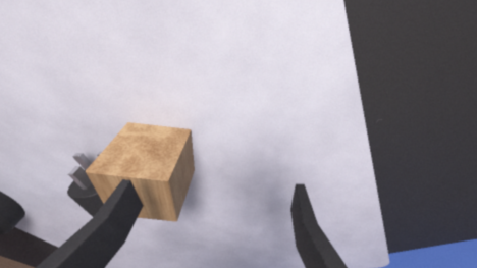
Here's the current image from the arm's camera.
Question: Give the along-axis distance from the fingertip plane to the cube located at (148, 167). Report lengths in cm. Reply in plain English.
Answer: The approach-axis offset between the TCP and the cube located at (148, 167) is 1.8 cm.

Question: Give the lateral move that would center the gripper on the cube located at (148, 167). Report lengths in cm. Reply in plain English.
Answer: The TCP must translate sideways to align with the cube located at (148, 167), by 4.4 cm left.

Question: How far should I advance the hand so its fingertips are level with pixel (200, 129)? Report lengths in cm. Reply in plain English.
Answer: Measured along the approach axis, the fingertips are short of pixel (200, 129) by 5.8 cm.

